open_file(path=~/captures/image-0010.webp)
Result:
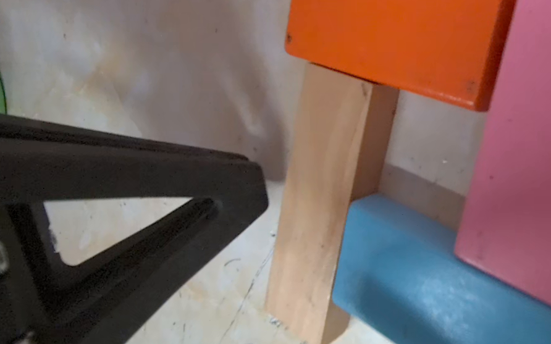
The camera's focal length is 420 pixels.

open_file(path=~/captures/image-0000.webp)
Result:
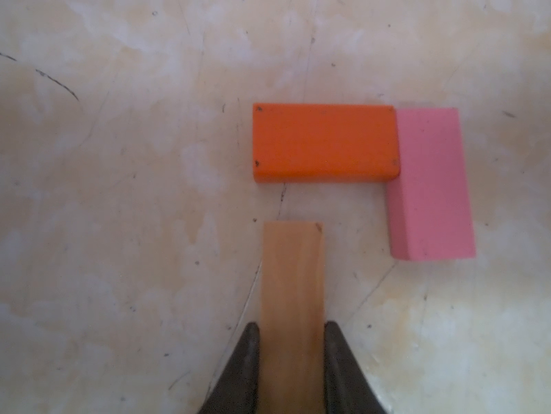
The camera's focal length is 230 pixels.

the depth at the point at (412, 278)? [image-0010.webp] 3.9 inches
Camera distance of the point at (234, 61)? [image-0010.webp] 6.3 inches
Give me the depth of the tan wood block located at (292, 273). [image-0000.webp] 3.5 inches
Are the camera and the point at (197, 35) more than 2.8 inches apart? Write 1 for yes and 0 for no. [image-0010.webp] 1
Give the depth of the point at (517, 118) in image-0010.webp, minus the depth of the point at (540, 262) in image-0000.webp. -1.2 inches
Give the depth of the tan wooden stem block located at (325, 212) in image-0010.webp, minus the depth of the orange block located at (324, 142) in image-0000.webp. 1.0 inches
